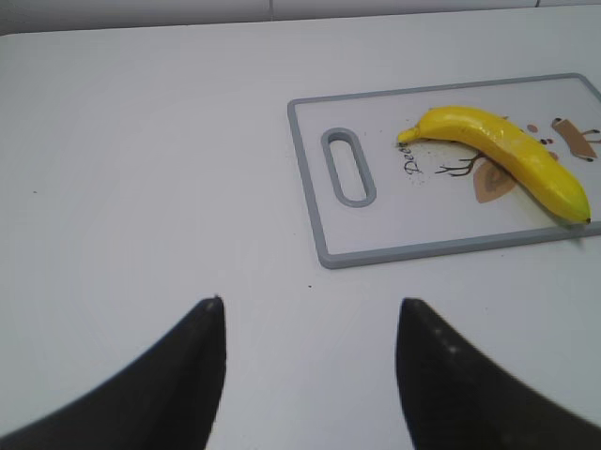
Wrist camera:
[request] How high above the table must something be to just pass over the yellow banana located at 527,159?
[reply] 4cm.
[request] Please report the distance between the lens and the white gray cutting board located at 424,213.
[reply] 43cm.
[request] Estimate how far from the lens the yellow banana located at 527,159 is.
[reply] 43cm.
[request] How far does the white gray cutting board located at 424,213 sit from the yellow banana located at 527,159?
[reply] 11cm.
